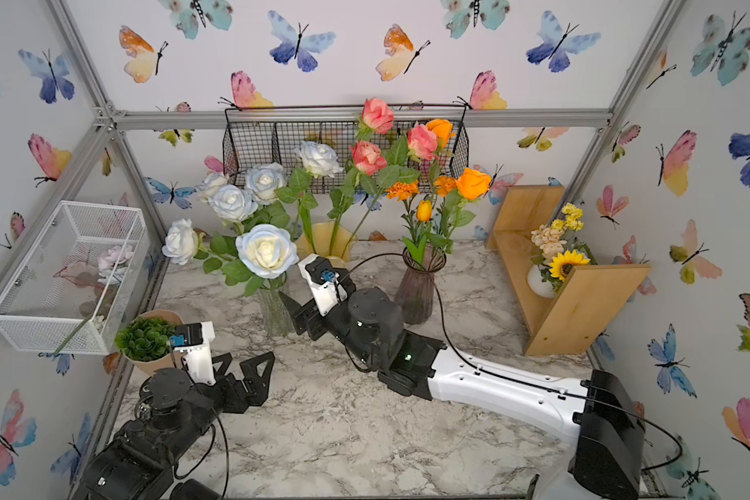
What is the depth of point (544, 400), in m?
0.46
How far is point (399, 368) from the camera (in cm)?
56.0
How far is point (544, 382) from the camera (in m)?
0.48
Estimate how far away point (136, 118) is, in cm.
94.2
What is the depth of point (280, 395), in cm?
92.4
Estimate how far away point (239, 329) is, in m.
1.04
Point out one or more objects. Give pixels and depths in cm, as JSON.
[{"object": "pink rose tall stem", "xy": [377, 114], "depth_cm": 81.0}, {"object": "pink rose", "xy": [422, 139], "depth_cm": 78.1}, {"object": "white blue rose", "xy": [182, 244], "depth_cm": 71.8}, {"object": "pink rose", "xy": [369, 157], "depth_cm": 81.6}, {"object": "orange yellow tulip", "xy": [425, 211], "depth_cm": 86.1}, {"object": "orange marigold flower", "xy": [401, 191], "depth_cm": 84.8}]
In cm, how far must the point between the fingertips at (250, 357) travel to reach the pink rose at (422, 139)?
51.5
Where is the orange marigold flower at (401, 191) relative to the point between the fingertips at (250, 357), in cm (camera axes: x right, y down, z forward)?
28.1, -31.3, 17.0
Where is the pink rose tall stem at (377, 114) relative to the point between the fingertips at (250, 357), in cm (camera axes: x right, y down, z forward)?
22.6, -46.1, 13.2
